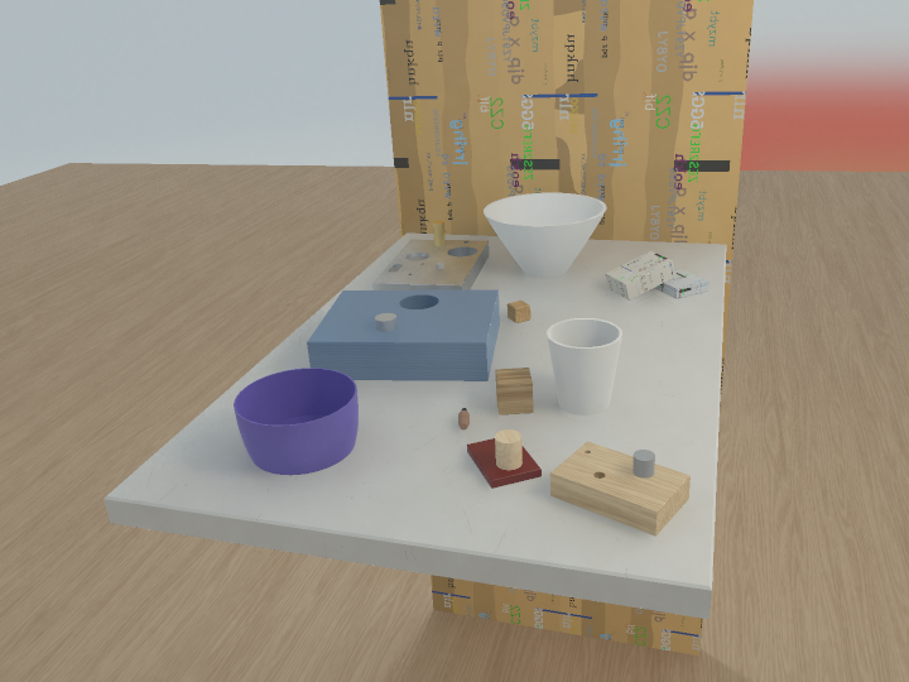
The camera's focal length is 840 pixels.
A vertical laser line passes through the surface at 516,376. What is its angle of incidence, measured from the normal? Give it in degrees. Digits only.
1

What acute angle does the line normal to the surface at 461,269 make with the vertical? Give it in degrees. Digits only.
1

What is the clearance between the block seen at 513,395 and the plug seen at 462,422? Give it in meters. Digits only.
0.029

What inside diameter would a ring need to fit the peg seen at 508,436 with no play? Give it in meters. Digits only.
0.023

